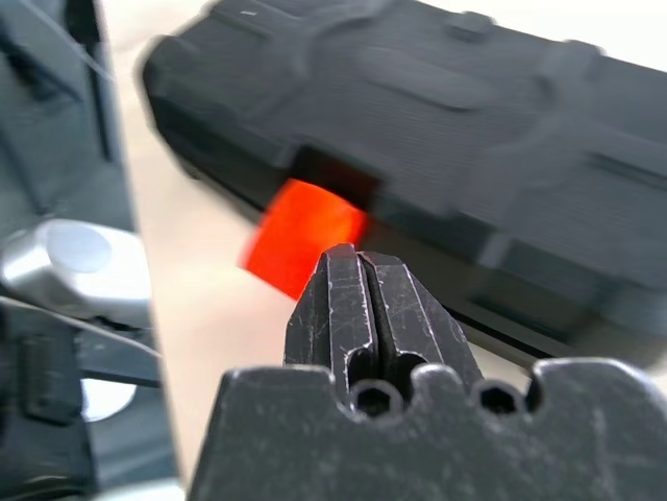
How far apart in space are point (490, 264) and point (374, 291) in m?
0.066

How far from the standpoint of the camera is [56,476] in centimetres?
25.9

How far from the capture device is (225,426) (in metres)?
0.045

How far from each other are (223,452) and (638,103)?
0.190 metres

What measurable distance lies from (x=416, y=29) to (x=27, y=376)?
312mm

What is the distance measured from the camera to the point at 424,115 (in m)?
0.159

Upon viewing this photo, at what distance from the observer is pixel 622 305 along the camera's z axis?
0.386 ft

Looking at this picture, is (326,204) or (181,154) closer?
(326,204)

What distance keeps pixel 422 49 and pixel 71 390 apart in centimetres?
31.1

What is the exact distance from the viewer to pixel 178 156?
20.9 cm

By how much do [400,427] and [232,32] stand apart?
20.3cm

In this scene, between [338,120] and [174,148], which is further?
[174,148]

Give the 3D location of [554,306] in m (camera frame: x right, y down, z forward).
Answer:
(0.068, 0.018, 0.125)

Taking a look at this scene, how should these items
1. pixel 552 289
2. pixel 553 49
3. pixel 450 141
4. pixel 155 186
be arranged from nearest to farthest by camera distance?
pixel 552 289
pixel 450 141
pixel 553 49
pixel 155 186

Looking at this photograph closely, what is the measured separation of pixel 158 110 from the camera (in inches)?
7.60

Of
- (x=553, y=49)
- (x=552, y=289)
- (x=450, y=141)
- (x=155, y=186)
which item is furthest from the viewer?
(x=155, y=186)

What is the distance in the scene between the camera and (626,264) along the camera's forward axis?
122mm

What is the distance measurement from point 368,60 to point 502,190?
8.7 centimetres

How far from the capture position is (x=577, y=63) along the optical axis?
0.175m

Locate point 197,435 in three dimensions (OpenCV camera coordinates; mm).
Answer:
(-53, 76, 164)

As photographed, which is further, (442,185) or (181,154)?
(181,154)

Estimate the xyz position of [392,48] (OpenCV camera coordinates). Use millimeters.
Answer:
(27, -88, 186)

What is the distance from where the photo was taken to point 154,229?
0.724 feet
